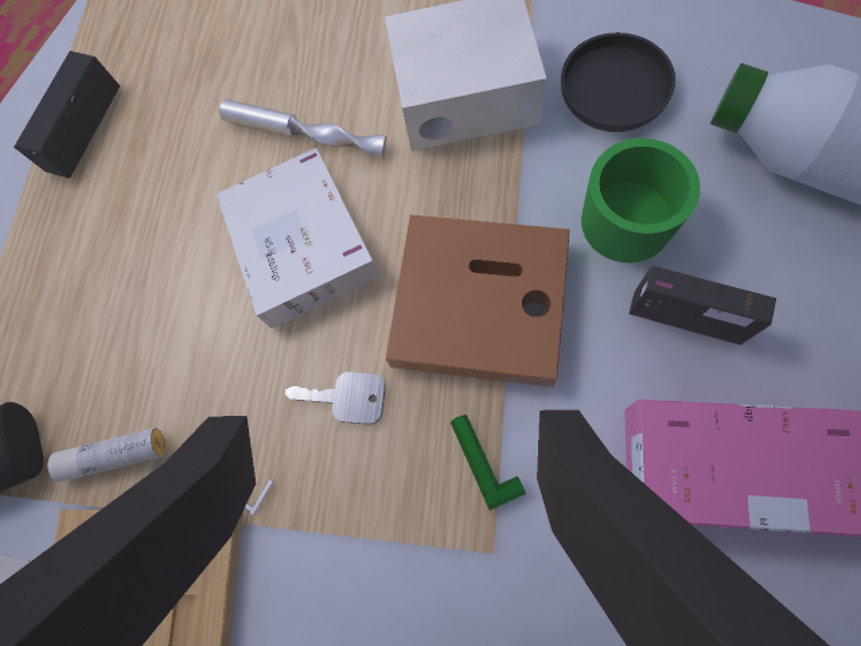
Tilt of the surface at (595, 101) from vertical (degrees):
90
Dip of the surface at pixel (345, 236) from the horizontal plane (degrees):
14
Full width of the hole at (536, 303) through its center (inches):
0.5
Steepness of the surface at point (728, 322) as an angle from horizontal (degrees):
90
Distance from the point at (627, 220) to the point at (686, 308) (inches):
2.3
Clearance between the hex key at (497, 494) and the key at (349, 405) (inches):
1.3
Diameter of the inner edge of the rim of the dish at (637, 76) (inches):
2.2
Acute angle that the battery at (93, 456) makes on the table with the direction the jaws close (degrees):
12
